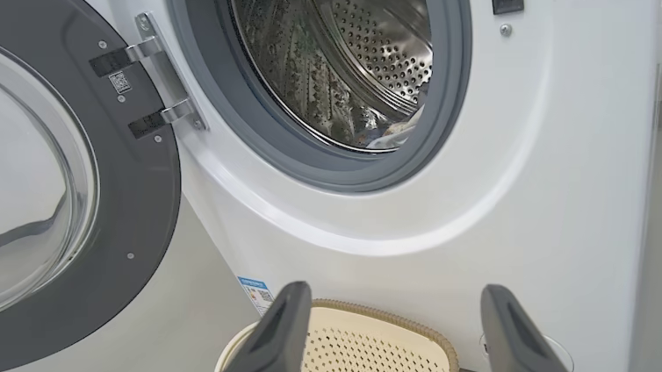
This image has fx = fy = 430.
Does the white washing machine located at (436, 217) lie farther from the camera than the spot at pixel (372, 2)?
no
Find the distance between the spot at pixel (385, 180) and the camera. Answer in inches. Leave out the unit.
17.4
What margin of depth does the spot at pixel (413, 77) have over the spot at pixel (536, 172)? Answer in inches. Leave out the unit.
16.1
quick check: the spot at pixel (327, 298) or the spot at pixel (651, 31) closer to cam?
spot at pixel (651, 31)
